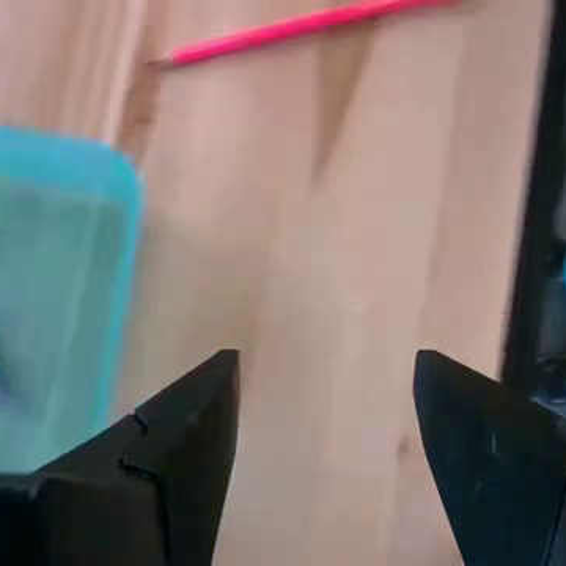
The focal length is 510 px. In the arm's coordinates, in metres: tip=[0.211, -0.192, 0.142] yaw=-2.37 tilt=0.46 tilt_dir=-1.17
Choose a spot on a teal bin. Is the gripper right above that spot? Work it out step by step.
Teal bin: at (0, 206)
Spot straight below the gripper: (257, 347)
Offset right in the image ≈ -0.126 m
Offset up in the image ≈ 0.070 m
Image right, in the arm's axes = (cos(yaw), sin(yaw)) = (cos(-2.37), sin(-2.37)) = (-0.717, -0.697)
Image up, in the arm's axes = (-sin(yaw), cos(yaw)) = (0.697, -0.717)
Move = offset right × image right + offset up × image up = -0.126 × (-0.717, -0.697) + 0.070 × (0.697, -0.717) = (0.139, 0.038) m
New position = tip + move = (0.211, -0.192) + (0.139, 0.038) = (0.350, -0.154) m
Distance to move = √(0.139² + 0.038²) = 0.144 m
Lined up (within 0.02 m)? 0.144 ≥ 0.02, so no
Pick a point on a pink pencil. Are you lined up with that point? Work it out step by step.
Pink pencil: at (260, 36)
Spot straight below the gripper: (257, 347)
Offset right in the image ≈ 0.001 m
Offset up in the image ≈ 0.164 m
Image right, in the arm's axes = (cos(yaw), sin(yaw)) = (cos(-2.37), sin(-2.37)) = (-0.717, -0.697)
Image up, in the arm's axes = (-sin(yaw), cos(yaw)) = (0.697, -0.717)
Move = offset right × image right + offset up × image up = 0.001 × (-0.717, -0.697) + 0.164 × (0.697, -0.717) = (0.114, -0.118) m
New position = tip + move = (0.211, -0.192) + (0.114, -0.118) = (0.325, -0.310) m
Distance to move = √(0.114² + (-0.118)²) = 0.164 m
Lined up (within 0.02 m)? 0.164 ≥ 0.02, so no
